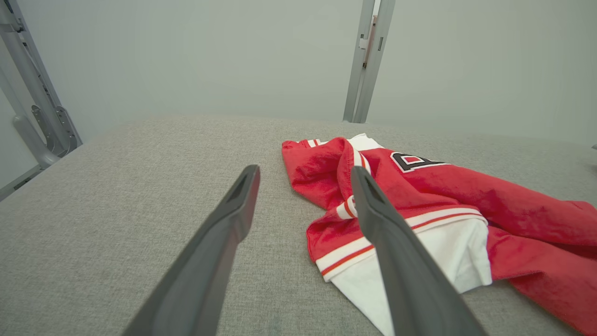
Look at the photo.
### How much distance separates the camera from the garment at (419, 205)?
21.4cm

### The point at (451, 174) vs the point at (270, 317), which is nearer the lens?
The point at (270, 317)

### How far do you reckon the garment at (419, 205) is from the point at (270, 317)?
16.1cm

### Can you measure the point at (451, 174) to the point at (111, 207)?
34.9cm

### Estimate the real-world distance between the point at (422, 199) and the point at (490, 83).
73.0cm

### From this vantage point, how far off is the point at (422, 199)?
21.2cm

